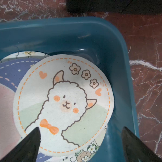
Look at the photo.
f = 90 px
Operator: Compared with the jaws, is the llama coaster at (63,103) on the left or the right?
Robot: left
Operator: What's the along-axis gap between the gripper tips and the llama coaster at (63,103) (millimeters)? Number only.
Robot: 65
